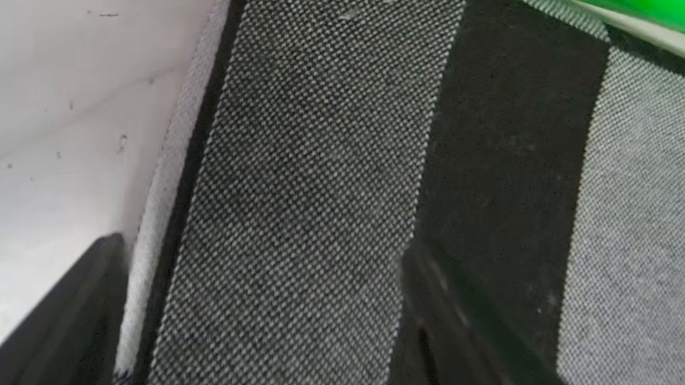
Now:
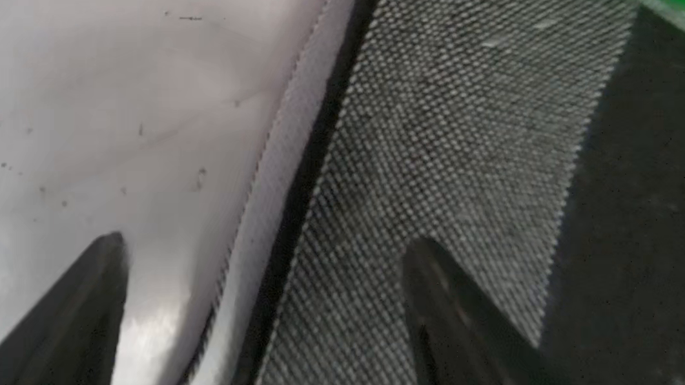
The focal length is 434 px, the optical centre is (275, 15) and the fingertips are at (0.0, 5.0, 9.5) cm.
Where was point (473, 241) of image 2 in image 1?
[345, 177]
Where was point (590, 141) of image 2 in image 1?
[445, 93]
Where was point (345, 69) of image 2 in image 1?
[227, 43]
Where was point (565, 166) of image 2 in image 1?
[425, 114]
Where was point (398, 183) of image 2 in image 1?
[280, 133]
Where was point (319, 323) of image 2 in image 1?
[218, 248]
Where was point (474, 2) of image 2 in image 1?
out of view
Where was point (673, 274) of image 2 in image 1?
[537, 205]
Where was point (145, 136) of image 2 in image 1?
[75, 110]
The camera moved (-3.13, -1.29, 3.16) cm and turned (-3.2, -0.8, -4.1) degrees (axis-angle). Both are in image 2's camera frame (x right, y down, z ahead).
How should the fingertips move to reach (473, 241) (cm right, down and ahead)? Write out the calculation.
Same point in image 1: (345, 177)
Lens distortion: small
Corrected for the turn = (345, 177) rotated by (3.2, 0.8, 4.1) degrees = (339, 155)
Shift in x = 339 - 473 = -134 px
Pixels from centre = 339 - 275 = 64 px
Depth = (focal length * move right - pixels from centre * move ahead) / shift = (434 * (-3.13) - 64 * 3.16) / (-134) = (-1358.42 - 202.24) / (-134) = -1560.66 / (-134) = 11.6 cm
Right of the camera: about 5.3 cm
Down from the camera: about 5.7 cm
From the fingertips = (right, down, depth) - fingertips = (5.3, 5.7, 11.6) - (0.0, 5.0, 9.5) = (5.3, 0.7, 2.1) cm
Between the fingers? no
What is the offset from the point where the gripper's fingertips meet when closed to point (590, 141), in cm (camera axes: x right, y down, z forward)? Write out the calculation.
Same point in image 1: (445, 93)
Lens distortion: small
Corrected for the turn = (445, 93) rotated by (3.2, 0.8, 4.1) degrees = (445, 81)
Shift in x = 445 - 590 = -145 px
Pixels from centre = 445 - 275 = 170 px
Depth = (focal length * move right - pixels from centre * move ahead) / shift = (434 * (-3.13) - 170 * 3.16) / (-145) = (-1358.42 - 537.2) / (-145) = -1895.62 / (-145) = 13.1 cm
Right of the camera: about 9.5 cm
Down from the camera: about 3.6 cm
From the fingertips = (right, down, depth) - fingertips = (9.5, 3.6, 13.1) - (0.0, 5.0, 9.5) = (9.5, -1.4, 3.6) cm
Between the fingers? no
